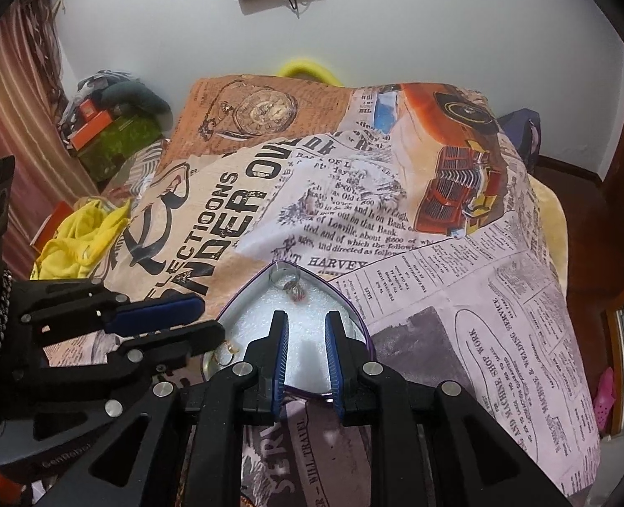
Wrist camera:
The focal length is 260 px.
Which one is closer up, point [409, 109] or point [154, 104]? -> point [409, 109]
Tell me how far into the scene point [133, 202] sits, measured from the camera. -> approx. 55.9 centimetres
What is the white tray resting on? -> A newspaper-print cover
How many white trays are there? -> There is one white tray.
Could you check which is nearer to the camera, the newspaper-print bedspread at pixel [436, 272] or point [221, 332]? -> point [221, 332]
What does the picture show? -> Black gripper jaws reach toward a white tray with a dark rim, holding small shiny items, on a newspaper-print cover in a room.
